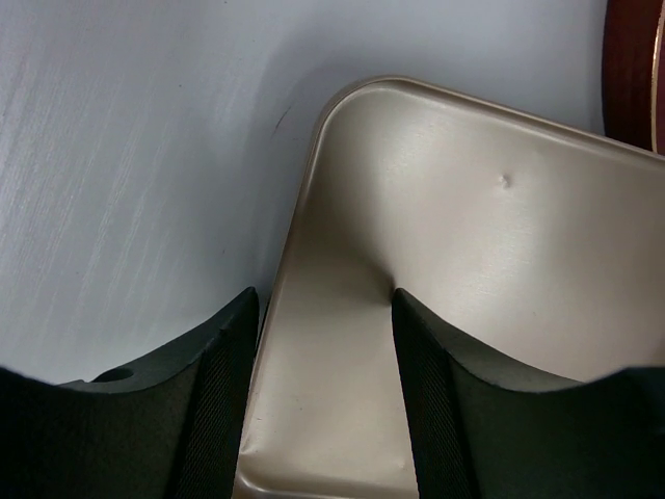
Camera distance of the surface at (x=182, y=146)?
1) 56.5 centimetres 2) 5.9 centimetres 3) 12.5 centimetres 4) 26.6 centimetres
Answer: 3
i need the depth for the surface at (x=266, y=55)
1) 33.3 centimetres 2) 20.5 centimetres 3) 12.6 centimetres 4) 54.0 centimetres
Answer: 3
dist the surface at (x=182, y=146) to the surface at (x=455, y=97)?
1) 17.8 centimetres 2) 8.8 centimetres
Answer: 2
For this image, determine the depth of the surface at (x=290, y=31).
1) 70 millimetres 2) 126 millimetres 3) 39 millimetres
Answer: 2
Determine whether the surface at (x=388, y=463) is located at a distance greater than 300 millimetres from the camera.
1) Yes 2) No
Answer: 2
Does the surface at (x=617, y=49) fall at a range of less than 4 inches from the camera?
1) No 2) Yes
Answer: 1
